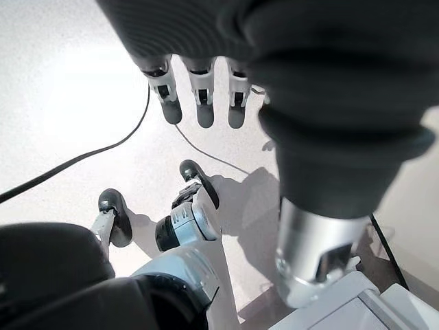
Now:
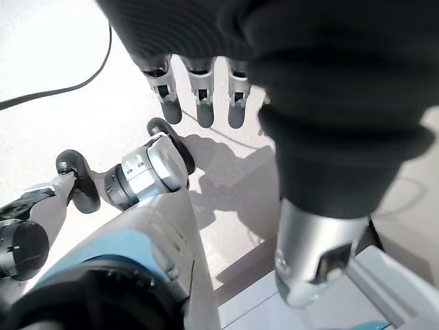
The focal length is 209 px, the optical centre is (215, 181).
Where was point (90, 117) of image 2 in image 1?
[131, 160]
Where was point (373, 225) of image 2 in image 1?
[395, 260]
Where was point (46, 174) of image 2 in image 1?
[87, 210]
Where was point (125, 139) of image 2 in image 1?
[159, 179]
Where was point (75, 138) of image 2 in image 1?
[115, 177]
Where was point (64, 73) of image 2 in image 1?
[112, 125]
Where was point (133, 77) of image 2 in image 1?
[170, 127]
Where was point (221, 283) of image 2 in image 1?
[243, 319]
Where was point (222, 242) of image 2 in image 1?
[244, 276]
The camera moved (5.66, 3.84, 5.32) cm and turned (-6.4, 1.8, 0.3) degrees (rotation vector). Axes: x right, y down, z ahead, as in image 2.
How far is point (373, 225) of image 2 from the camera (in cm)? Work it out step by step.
In image 1: (395, 260)
Lens distortion: small
Corrected for the turn = (395, 260) rotated by (6.4, -1.8, -0.3) degrees = (378, 232)
Parallax in y = 232 − 225 = 7 px, too small to triangulate
Depth by eye ≈ 83.3 cm
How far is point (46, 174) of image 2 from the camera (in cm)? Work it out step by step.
In image 1: (87, 210)
Lens distortion: too large to triangulate
Depth by eye ≈ 60.1 cm
